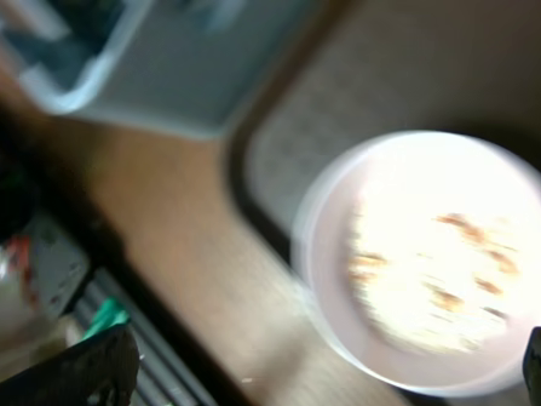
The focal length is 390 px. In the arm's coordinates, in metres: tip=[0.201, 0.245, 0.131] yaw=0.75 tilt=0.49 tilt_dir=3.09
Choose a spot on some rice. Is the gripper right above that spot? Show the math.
Rice: pixel (427, 273)
Going straight down, the gripper lands at: (406, 263)
Offset right in the image ~ 0.011 m
Offset up in the image ~ -0.004 m
Image right, in the arm's axes = (cos(yaw), sin(yaw)) = (cos(0.75), sin(0.75)) = (0.732, 0.682)
Image up, in the arm's axes = (-sin(yaw), cos(yaw)) = (-0.682, 0.732)
Move = offset right * image right + offset up * image up = 0.011 * (0.732, 0.682) + (-0.004) * (-0.682, 0.732) = (0.011, 0.005) m
Target = tip + move = (0.201, 0.245) + (0.011, 0.005) = (0.212, 0.250) m
Distance to move = sqrt(0.011**2 + 0.005**2) = 0.012 m
Lined up (within 0.02 m)? 0.012 < 0.02, so yes
